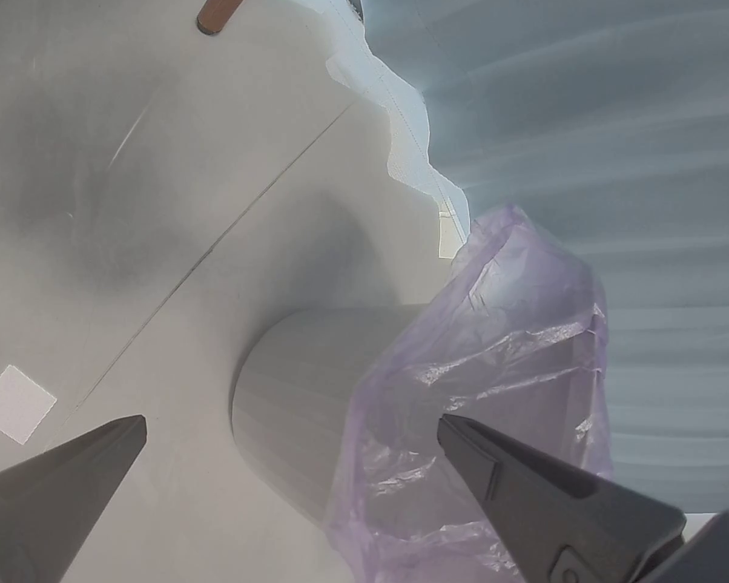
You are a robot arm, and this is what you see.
point column 221, row 242 camera depth: 244 mm
farther item, point column 485, row 180 vs point column 338, row 353: point column 485, row 180
distance camera to point column 36, row 180: 127 mm
closest between point column 118, row 541 and point column 345, row 34: point column 118, row 541
real distance point column 485, row 180 to point column 36, row 180: 621 mm
straight-line distance point column 345, row 34 to point column 221, row 242: 393 mm
